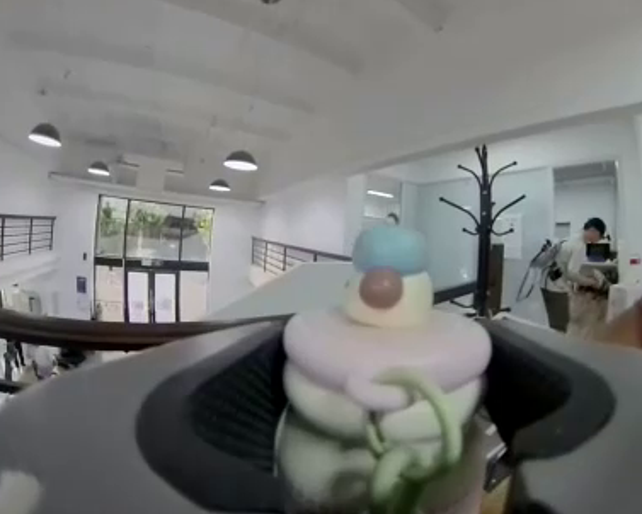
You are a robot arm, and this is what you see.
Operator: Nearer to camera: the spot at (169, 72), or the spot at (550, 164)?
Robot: The spot at (550, 164).
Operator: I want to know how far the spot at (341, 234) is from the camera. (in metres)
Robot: 4.05 m.
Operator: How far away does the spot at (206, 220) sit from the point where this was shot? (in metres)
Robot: 7.25 m.
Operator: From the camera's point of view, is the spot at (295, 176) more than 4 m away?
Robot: Yes.
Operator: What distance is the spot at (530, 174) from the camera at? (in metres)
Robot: 2.76 m.
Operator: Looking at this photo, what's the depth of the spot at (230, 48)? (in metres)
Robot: 2.78 m.
